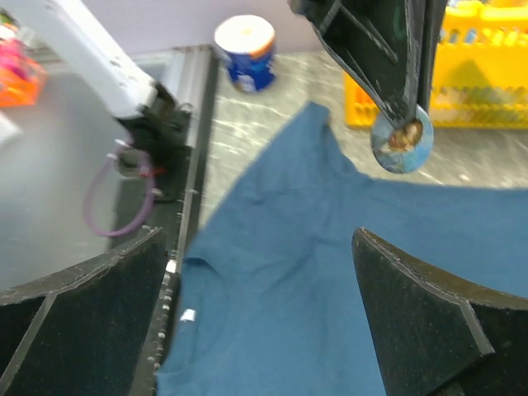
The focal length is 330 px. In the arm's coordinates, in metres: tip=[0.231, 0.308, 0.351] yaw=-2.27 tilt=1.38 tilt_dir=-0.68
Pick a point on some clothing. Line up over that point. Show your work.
Clothing: pixel (279, 326)
Spot straight below the gripper: (291, 327)
Gap right in the picture ≈ -0.018 m
Gap up in the picture ≈ 0.002 m
Picture right, in the arm's axes = (cos(yaw), sin(yaw)) = (cos(-2.27), sin(-2.27)) = (-0.644, -0.765)
Picture up, in the arm's axes = (-sin(yaw), cos(yaw)) = (0.765, -0.644)
Move = gap right × picture right + gap up × picture up = -0.018 × (-0.644, -0.765) + 0.002 × (0.765, -0.644) = (0.013, 0.012) m
New position = tip + move = (0.231, 0.308) + (0.013, 0.012) = (0.244, 0.320) m
Distance to move = √(0.013² + 0.012²) = 0.018 m
Lined up before the move (within 0.02 m)? 0.018 < 0.02, so yes
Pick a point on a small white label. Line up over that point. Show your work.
Small white label: pixel (190, 313)
Spot straight below the gripper: (291, 327)
Gap right in the picture ≈ -0.144 m
Gap up in the picture ≈ 0.019 m
Picture right, in the arm's axes = (cos(yaw), sin(yaw)) = (cos(-2.27), sin(-2.27)) = (-0.644, -0.765)
Picture up, in the arm's axes = (-sin(yaw), cos(yaw)) = (0.765, -0.644)
Move = gap right × picture right + gap up × picture up = -0.144 × (-0.644, -0.765) + 0.019 × (0.765, -0.644) = (0.107, 0.098) m
New position = tip + move = (0.231, 0.308) + (0.107, 0.098) = (0.338, 0.406) m
Distance to move = √(0.107² + 0.098²) = 0.145 m
Lined up before the move (within 0.02 m)? 0.145 ≥ 0.02, so no
